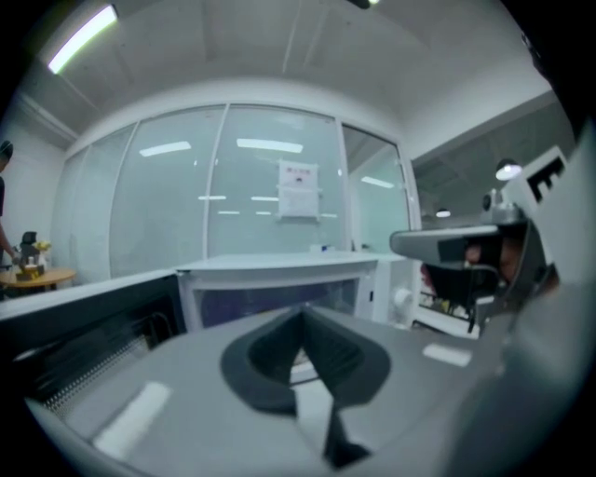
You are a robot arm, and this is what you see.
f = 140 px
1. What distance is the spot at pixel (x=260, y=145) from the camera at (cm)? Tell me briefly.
The depth of the spot at pixel (x=260, y=145) is 99.5 cm.
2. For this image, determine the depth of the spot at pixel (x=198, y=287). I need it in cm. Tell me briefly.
The spot at pixel (x=198, y=287) has a depth from the camera of 17.0 cm.
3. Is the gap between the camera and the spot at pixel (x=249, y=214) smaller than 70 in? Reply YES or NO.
YES.
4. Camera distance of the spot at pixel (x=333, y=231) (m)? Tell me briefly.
Measured from the camera, the spot at pixel (x=333, y=231) is 1.109 m away.
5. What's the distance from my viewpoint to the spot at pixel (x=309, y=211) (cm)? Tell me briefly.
In camera coordinates, the spot at pixel (x=309, y=211) has a depth of 106.5 cm.
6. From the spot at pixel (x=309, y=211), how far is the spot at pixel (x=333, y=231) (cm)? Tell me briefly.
Going straight from the spot at pixel (x=309, y=211) to the spot at pixel (x=333, y=231) covers 25.6 cm.
